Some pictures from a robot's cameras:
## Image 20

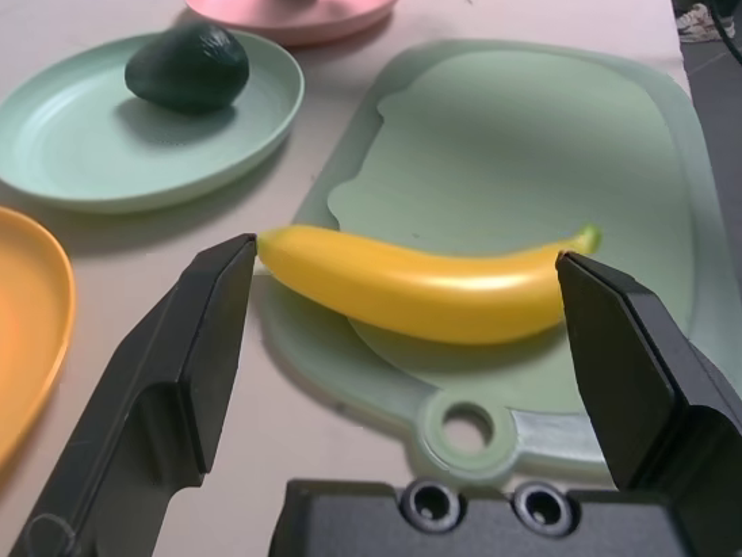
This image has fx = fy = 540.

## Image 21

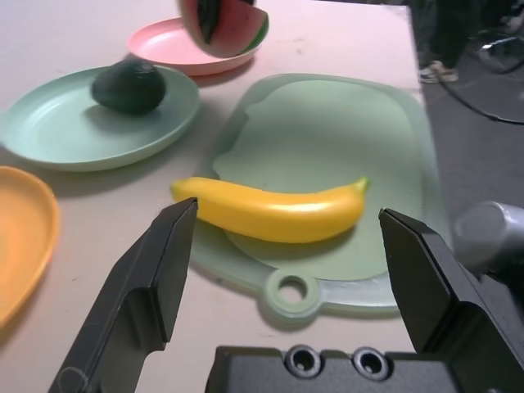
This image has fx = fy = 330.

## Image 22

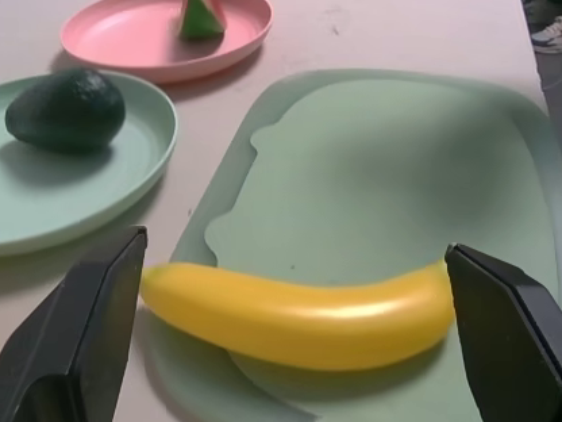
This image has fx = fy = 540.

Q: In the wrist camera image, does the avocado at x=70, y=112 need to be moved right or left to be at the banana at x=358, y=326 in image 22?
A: right
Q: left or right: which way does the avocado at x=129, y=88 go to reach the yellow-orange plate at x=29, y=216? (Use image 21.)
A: left
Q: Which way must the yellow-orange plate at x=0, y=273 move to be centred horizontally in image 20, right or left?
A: right
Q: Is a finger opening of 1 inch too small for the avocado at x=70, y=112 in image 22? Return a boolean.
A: True
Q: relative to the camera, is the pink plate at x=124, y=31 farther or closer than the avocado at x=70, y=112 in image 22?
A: farther
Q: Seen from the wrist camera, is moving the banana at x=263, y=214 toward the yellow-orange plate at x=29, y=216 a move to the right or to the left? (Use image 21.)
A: left
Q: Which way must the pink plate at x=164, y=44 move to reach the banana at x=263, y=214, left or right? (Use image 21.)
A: right
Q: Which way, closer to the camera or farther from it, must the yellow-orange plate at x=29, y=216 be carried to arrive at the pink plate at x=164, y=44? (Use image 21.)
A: farther
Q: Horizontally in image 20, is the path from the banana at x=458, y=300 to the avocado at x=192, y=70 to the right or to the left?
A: left
